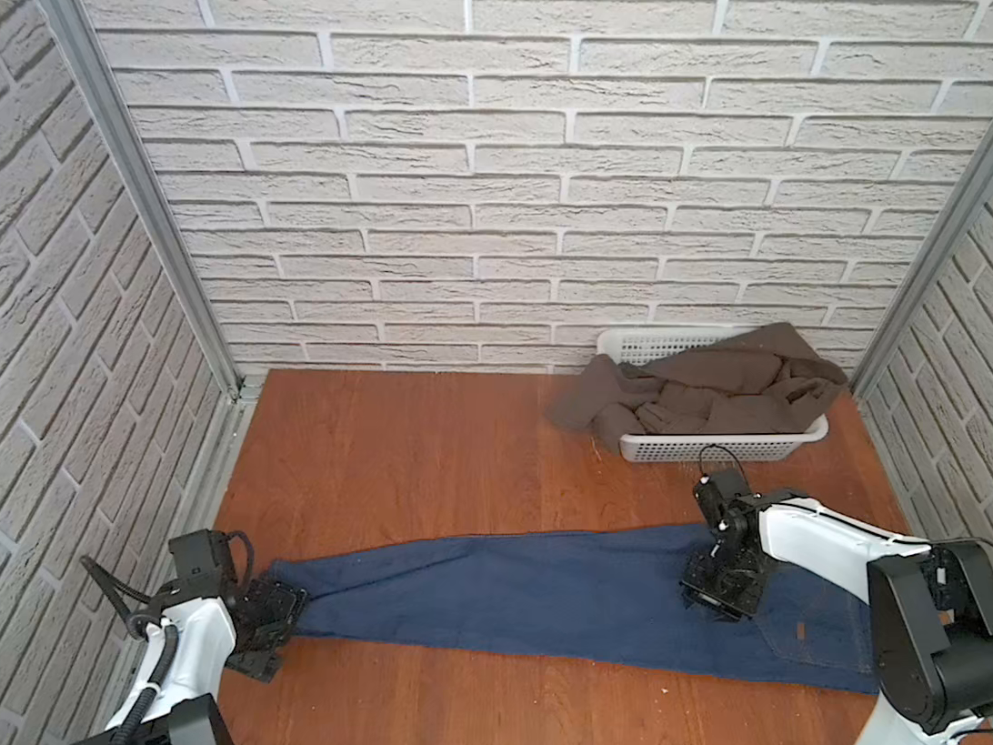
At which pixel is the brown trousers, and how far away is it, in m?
(767, 376), 1.151 m
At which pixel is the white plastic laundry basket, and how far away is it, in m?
(631, 347), 1.203 m
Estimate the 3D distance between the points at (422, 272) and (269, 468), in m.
0.42
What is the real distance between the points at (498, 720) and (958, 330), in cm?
90.1
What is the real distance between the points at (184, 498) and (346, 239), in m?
0.51
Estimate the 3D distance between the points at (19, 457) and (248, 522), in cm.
35.3
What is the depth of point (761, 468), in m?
1.13
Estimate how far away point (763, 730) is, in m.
0.85
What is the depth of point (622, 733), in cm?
84.6
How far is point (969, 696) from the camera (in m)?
0.49
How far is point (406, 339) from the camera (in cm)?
120.7
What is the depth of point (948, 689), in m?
0.49
